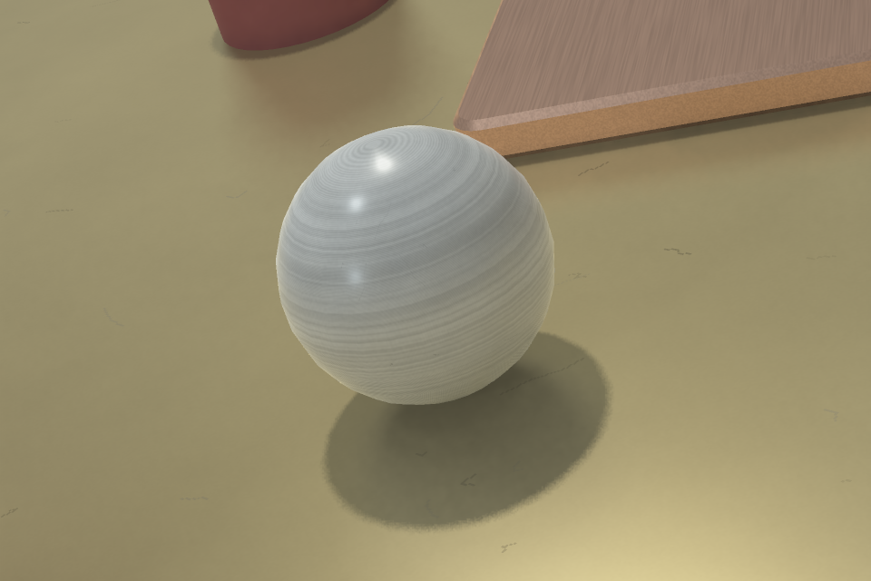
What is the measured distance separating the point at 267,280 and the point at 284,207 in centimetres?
3.7

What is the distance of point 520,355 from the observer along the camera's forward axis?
1.350 feet

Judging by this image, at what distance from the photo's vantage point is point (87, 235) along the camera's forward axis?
0.548 metres

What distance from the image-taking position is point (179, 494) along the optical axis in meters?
0.423

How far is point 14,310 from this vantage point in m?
0.521

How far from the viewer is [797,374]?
0.394 metres

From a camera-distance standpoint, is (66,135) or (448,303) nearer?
(448,303)

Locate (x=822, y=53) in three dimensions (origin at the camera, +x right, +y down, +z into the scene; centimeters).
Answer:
(9.2, -5.6, 48.3)

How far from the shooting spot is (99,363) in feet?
1.584

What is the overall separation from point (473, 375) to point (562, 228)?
0.080 m

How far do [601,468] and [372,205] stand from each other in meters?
0.066

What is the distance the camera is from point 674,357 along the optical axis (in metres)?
0.412

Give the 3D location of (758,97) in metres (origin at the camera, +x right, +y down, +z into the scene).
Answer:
(0.077, -0.046, 0.488)

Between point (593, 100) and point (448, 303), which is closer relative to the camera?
point (448, 303)

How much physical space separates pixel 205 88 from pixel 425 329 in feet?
0.798

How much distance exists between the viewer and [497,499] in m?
0.388

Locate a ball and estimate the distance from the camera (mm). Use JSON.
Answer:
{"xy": [415, 265], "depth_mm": 388}
